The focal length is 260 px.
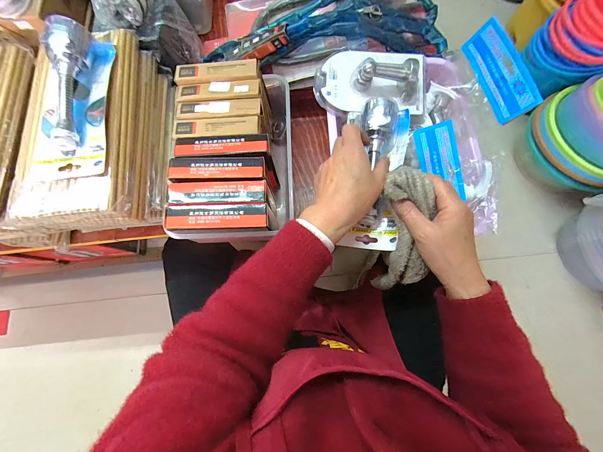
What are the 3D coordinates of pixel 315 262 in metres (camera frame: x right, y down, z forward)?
(0.014, 0.039, 0.273)

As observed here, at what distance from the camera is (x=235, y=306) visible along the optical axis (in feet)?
0.808

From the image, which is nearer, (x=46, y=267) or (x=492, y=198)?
(x=492, y=198)

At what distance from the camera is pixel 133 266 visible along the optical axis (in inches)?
36.83

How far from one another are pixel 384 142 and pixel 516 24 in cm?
126.4

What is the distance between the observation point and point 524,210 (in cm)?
95.2

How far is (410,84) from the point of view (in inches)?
15.40

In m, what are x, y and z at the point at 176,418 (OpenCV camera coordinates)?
(-0.083, 0.127, 0.172)

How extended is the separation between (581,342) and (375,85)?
110.8 cm

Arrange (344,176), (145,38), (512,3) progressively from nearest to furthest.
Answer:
(344,176) < (145,38) < (512,3)

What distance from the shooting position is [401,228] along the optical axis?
31.6cm

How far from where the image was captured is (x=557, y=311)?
89.2cm

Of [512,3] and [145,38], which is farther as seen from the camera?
[512,3]

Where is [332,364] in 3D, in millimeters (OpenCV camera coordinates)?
(25, 111, 208)

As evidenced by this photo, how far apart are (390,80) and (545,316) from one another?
102.2 cm

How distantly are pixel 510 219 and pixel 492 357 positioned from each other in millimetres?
967

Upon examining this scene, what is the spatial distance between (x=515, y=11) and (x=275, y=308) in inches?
61.12

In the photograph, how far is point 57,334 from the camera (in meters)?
0.888

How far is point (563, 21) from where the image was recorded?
2.539 feet

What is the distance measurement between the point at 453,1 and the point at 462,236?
1.680 metres

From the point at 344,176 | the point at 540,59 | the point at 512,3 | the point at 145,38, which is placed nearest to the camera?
the point at 344,176

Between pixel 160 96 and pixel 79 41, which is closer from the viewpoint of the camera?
pixel 79 41

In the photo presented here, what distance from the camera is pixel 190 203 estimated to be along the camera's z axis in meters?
0.341
